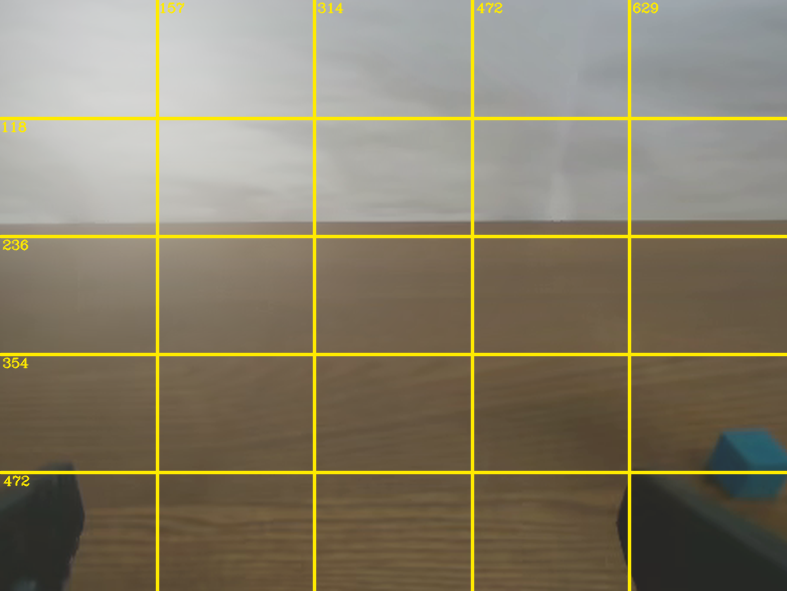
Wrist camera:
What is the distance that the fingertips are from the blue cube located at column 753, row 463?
approx 0.308 m

